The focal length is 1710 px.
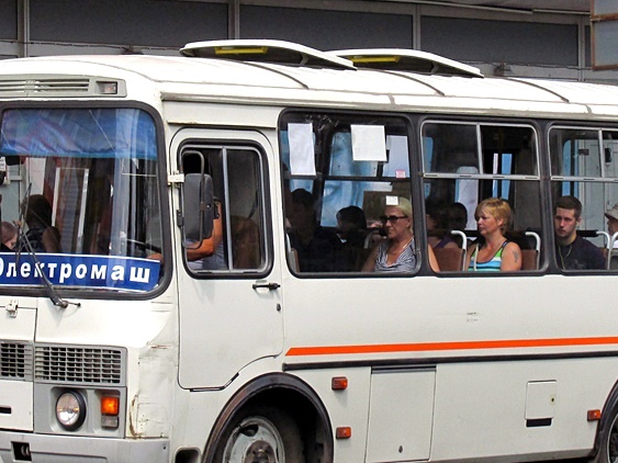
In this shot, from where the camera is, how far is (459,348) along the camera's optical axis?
10.1 meters

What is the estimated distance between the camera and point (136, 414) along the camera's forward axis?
334 inches

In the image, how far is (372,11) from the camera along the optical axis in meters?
19.0

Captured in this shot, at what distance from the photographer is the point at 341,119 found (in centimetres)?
976

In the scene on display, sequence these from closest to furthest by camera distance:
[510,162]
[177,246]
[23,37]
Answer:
[177,246]
[510,162]
[23,37]

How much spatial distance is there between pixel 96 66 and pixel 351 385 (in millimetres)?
2264

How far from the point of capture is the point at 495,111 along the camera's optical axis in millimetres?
10551

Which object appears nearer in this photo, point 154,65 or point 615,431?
point 154,65

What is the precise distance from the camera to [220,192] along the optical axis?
915cm

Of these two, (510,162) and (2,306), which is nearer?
(2,306)

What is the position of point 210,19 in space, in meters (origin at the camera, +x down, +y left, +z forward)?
(-2.22, 1.03, 17.77)

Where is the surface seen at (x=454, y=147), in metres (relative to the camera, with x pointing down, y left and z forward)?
(-0.51, -0.88, 10.33)

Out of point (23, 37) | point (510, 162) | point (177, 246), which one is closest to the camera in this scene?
point (177, 246)

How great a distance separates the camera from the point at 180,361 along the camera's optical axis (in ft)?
28.5

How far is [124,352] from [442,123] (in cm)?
277

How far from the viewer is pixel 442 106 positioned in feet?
33.7

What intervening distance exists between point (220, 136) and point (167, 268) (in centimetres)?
86

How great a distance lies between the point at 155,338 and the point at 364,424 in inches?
62.7

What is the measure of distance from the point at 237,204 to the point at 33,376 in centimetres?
143

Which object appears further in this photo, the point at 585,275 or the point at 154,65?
the point at 585,275

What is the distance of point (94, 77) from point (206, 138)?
0.68 m

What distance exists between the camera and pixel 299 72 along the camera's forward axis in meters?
9.95

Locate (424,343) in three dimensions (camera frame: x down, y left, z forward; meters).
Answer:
(0.65, -0.67, 9.90)
